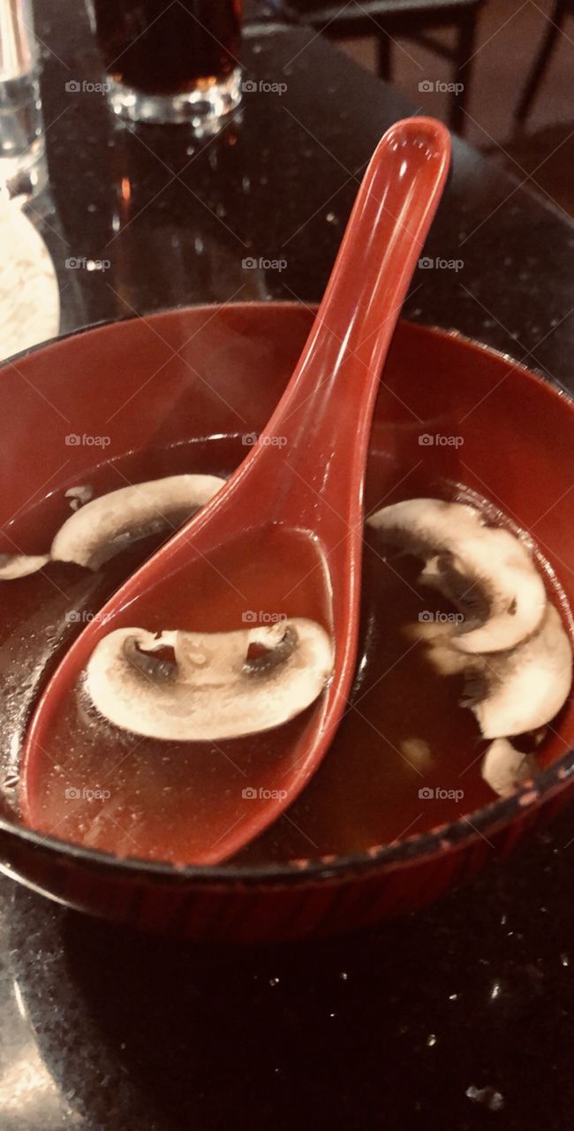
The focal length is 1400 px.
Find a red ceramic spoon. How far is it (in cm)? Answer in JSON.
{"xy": [275, 530], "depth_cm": 23.2}
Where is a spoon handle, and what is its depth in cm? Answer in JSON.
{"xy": [363, 304], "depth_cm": 23.5}
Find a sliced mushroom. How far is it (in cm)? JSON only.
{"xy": [209, 679], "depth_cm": 20.7}
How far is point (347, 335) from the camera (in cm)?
23.3
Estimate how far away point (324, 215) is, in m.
0.30
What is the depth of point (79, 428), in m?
0.23
